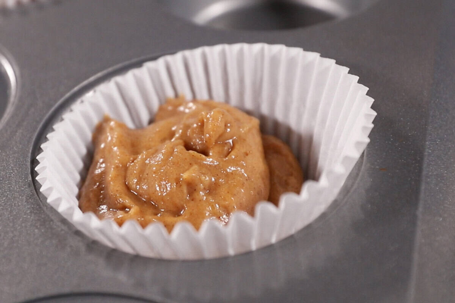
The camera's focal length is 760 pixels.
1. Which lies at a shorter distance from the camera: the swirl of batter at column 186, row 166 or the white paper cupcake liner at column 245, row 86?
swirl of batter
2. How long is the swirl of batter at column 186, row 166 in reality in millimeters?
42
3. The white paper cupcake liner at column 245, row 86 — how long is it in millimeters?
71
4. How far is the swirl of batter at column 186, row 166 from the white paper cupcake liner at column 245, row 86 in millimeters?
32
